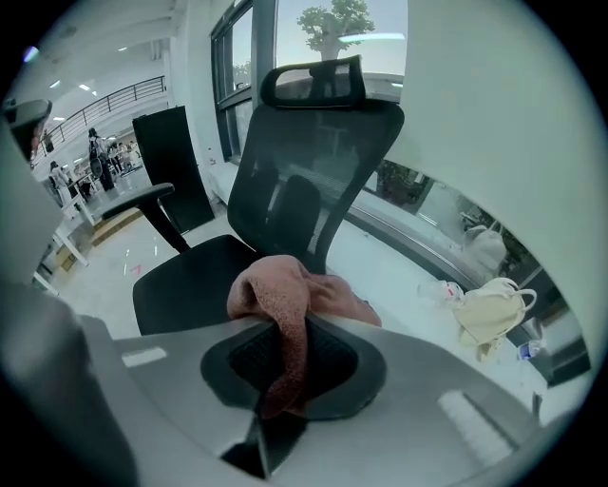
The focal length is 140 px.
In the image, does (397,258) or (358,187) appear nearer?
(358,187)

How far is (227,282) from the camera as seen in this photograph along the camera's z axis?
1.408 ft

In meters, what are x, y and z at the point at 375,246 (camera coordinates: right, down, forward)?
(0.339, 0.032, 0.608)

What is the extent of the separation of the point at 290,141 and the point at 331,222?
0.950ft

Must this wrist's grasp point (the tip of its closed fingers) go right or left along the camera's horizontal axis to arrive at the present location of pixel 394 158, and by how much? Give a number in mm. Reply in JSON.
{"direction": "right", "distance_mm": 295}

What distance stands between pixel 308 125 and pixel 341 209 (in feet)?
0.906

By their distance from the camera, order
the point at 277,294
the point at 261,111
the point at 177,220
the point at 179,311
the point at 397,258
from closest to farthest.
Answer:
the point at 277,294, the point at 179,311, the point at 261,111, the point at 397,258, the point at 177,220

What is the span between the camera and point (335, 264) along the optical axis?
1.847 ft

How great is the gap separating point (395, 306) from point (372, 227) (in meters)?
0.362

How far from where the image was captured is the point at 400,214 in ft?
2.246

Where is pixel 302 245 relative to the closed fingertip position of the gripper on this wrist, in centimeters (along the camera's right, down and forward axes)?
(1.1, -3.5, 30.5)

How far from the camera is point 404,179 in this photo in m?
0.617

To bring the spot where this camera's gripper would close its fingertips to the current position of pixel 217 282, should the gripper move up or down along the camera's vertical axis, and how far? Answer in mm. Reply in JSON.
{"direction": "down", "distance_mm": 85}

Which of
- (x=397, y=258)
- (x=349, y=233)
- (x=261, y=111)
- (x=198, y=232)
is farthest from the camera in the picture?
(x=198, y=232)

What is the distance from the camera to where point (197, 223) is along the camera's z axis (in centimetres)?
124.4

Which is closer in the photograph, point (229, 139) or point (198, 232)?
point (198, 232)

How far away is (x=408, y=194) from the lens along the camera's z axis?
2.086 ft

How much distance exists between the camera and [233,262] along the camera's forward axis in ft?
1.609

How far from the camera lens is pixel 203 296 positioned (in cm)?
37.7

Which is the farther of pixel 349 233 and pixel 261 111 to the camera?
pixel 349 233

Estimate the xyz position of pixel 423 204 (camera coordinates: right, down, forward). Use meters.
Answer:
(0.617, -0.176, 0.585)

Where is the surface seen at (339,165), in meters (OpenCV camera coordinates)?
(0.100, -0.191, 0.340)

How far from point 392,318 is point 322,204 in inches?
17.52

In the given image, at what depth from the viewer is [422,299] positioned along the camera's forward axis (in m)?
0.429

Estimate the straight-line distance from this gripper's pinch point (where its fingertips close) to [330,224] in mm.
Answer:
286

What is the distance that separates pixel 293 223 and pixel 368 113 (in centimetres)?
35.8

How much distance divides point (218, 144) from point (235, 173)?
597mm
